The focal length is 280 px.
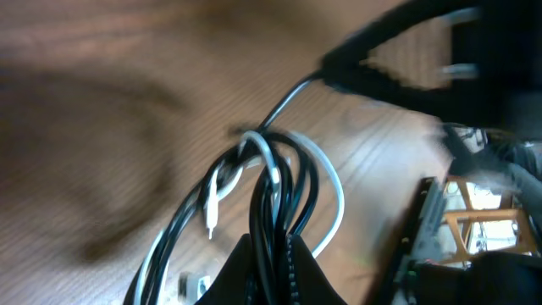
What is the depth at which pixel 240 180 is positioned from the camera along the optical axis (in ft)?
0.867

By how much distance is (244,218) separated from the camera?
260 millimetres

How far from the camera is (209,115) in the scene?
0.255 m

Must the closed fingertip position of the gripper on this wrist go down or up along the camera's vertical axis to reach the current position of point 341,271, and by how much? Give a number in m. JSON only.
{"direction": "down", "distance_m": 0.109}

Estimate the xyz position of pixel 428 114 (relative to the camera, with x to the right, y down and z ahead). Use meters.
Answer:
(0.069, -0.017, 0.122)

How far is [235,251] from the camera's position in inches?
3.14

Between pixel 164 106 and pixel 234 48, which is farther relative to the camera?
pixel 234 48

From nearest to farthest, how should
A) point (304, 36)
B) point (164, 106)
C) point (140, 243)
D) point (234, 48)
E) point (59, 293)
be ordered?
point (59, 293), point (140, 243), point (164, 106), point (234, 48), point (304, 36)

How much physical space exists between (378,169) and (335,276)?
17.6 cm

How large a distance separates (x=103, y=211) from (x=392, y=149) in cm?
41.1

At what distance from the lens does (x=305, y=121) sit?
334mm

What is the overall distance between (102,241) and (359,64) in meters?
0.199

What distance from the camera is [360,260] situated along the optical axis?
0.355 m

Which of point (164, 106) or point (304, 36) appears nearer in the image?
point (164, 106)

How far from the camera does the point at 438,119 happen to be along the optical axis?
119 mm

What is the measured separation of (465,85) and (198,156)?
0.646 ft

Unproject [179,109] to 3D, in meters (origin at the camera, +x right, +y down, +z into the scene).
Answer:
(-0.082, -0.037, 0.238)

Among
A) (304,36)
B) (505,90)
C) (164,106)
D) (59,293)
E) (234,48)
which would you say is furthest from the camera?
(304,36)

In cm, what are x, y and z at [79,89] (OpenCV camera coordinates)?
(-13.9, -4.5, 19.5)

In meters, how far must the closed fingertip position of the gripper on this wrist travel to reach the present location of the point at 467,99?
0.098

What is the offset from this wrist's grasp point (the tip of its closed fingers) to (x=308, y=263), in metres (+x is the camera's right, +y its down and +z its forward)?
(0.010, -0.005, -0.024)

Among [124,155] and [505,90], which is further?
[124,155]

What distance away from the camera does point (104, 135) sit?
0.654 feet

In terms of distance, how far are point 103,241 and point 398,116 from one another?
1.527 feet

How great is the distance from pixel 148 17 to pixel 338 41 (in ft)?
0.890

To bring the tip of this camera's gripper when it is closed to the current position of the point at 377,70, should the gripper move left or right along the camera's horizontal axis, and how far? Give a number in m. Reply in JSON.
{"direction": "right", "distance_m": 0.052}

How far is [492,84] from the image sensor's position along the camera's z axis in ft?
0.341
